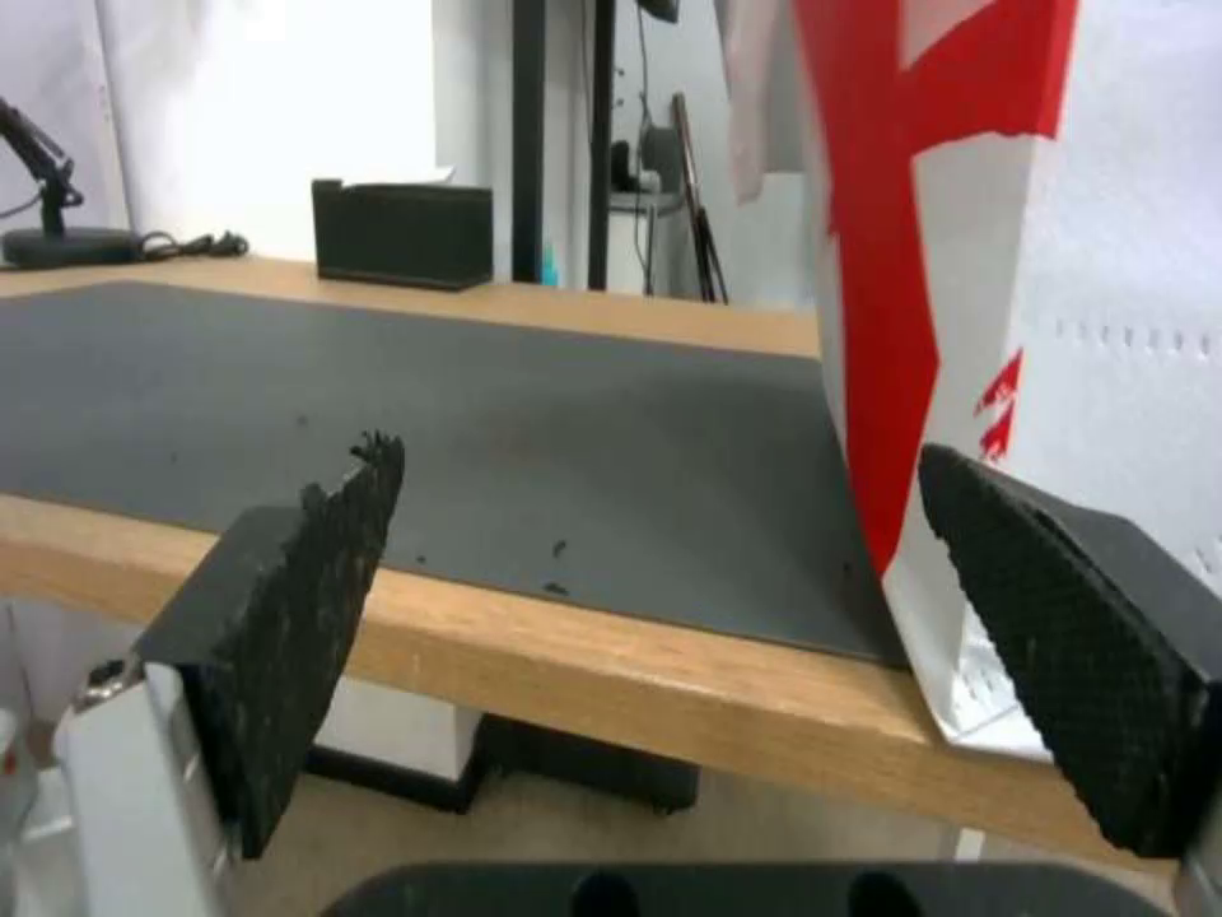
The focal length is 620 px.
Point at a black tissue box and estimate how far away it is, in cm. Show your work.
Position in the image: (383, 233)
Edges: (315, 231), (492, 239)
Apparent size = sqrt((492 - 315)^2 + (239 - 231)^2) = 177 px
Actual size ≈ 22.6 cm
Depth = focal length * actual size / apparent size = 620 * 22.6 / 177 = 79.2 cm
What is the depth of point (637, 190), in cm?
212.9
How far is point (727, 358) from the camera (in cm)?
57.6
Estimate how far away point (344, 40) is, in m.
0.87
